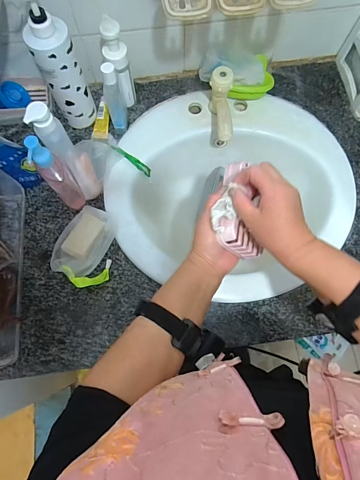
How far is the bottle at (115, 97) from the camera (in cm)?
59.2
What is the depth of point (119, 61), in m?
0.570
